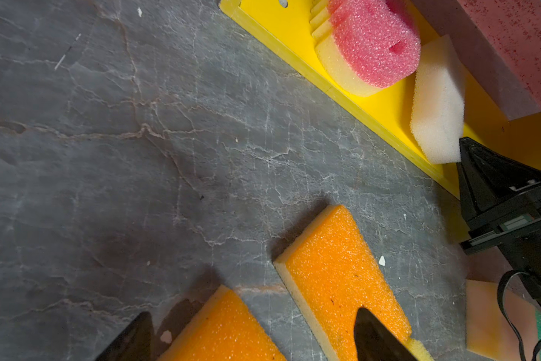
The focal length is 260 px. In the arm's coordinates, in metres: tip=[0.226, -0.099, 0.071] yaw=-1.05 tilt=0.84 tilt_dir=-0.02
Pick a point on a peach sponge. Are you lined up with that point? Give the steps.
Peach sponge: at (490, 322)
Spot straight below the gripper: (196, 295)
Gap right in the picture ~ 0.315 m
Gap up in the picture ~ -0.053 m
Picture right, in the arm's axes = (cos(yaw), sin(yaw)) = (cos(-1.05), sin(-1.05)) = (0.498, -0.867)
Picture up, in the arm's axes = (-sin(yaw), cos(yaw)) = (0.867, 0.498)
Move = gap right * picture right + gap up * picture up = 0.315 * (0.498, -0.867) + (-0.053) * (0.867, 0.498) = (0.111, -0.299) m
Target = tip + move = (0.226, -0.099) + (0.111, -0.299) = (0.337, -0.398) m
Length of the move = sqrt(0.111**2 + (-0.299)**2) = 0.319 m
Lined up (within 0.02 m)? 0.319 >= 0.02, so no
